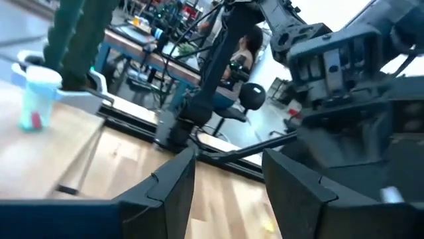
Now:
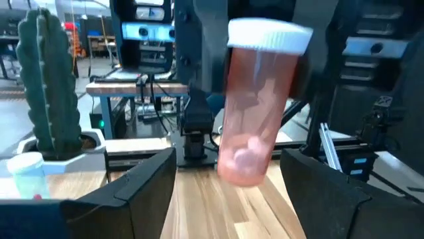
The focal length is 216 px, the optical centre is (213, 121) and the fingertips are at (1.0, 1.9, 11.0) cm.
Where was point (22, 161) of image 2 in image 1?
[44, 76]
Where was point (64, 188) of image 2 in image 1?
[60, 117]
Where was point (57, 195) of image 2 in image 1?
[52, 122]
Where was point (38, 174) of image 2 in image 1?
[45, 95]
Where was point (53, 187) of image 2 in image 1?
[50, 112]
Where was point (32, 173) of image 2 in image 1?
[40, 91]
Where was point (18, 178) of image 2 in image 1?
[28, 91]
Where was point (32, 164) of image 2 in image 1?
[48, 83]
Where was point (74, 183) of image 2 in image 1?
[71, 117]
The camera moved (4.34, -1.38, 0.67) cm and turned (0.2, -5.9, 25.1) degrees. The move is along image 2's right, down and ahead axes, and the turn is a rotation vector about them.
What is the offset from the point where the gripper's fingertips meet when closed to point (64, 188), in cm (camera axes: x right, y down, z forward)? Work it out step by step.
In image 1: (60, 117)
Lens distortion: small
Without the rotation = (60, 117) rotated by (-0.2, 5.9, -25.1) degrees = (102, 175)
Disparity in x = 102 - 64 = 38 px
Pixels from centre = 102 - 213 = -111 px
Depth = (focal length * move right - pixels from centre * move ahead) / disparity = (216 * 4.34 - (-111) * 0.67) / 38 = (937.44 - (-74.37)) / 38 = 1011.81 / 38 = 26.6 cm
Right of the camera ≈ -18.6 cm
Down from the camera ≈ 8.4 cm
From the fingertips = (right, down, depth) - fingertips = (-18.6, 8.4, 26.6) - (1.0, 1.9, 11.0) = (-19.6, 6.5, 15.6) cm
Between the fingers? no
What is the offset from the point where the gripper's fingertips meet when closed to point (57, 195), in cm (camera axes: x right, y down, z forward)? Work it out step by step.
In image 1: (52, 122)
Lens distortion: small
Without the rotation = (52, 122) rotated by (-0.2, 5.9, -25.1) degrees = (98, 182)
Disparity in x = 98 - 57 = 41 px
Pixels from centre = 98 - 213 = -115 px
Depth = (focal length * move right - pixels from centre * move ahead) / disparity = (216 * 4.34 - (-115) * 0.67) / 41 = (937.44 - (-77.05)) / 41 = 1014.49 / 41 = 24.7 cm
Right of the camera ≈ -18.2 cm
Down from the camera ≈ 8.6 cm
From the fingertips = (right, down, depth) - fingertips = (-18.2, 8.6, 24.7) - (1.0, 1.9, 11.0) = (-19.2, 6.7, 13.7) cm
Between the fingers? no
